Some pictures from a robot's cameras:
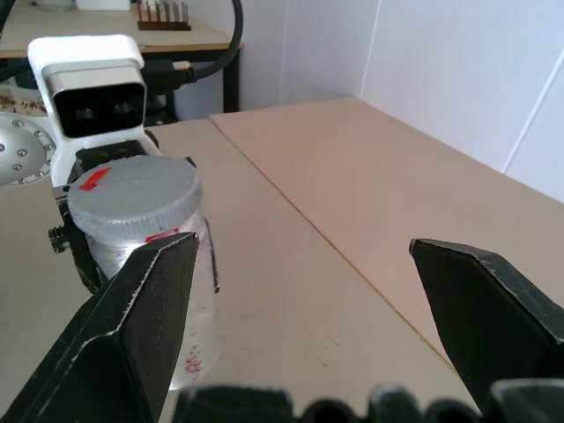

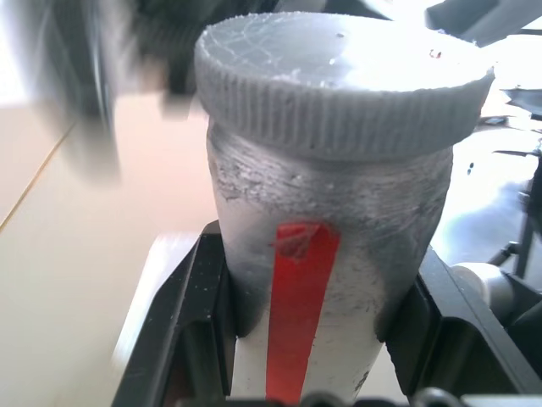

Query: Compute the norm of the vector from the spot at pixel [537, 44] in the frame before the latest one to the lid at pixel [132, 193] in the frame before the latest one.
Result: The vector from the spot at pixel [537, 44] in the frame before the latest one to the lid at pixel [132, 193] in the frame before the latest one has a length of 626mm.
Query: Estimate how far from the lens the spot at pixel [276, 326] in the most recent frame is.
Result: The depth of the spot at pixel [276, 326] in the most recent frame is 67mm.
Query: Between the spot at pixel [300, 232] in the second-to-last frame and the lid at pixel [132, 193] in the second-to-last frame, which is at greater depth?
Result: Between the spot at pixel [300, 232] in the second-to-last frame and the lid at pixel [132, 193] in the second-to-last frame, the greater distance from the camera belongs to the spot at pixel [300, 232] in the second-to-last frame.
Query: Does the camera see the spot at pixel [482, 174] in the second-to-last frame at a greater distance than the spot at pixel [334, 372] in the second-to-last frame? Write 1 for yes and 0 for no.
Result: 1
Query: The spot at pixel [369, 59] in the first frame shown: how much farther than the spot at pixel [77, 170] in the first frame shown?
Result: Along the optical axis, the spot at pixel [369, 59] in the first frame shown lies beyond the spot at pixel [77, 170] in the first frame shown by 622mm.
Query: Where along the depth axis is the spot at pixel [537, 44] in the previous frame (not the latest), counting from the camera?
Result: The spot at pixel [537, 44] in the previous frame (not the latest) appears at a camera distance of 510mm.
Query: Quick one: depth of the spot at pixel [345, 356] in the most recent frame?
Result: The range from the camera to the spot at pixel [345, 356] in the most recent frame is 75mm.
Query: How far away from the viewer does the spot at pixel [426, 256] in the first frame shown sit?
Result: The camera is separated from the spot at pixel [426, 256] in the first frame shown by 94mm.
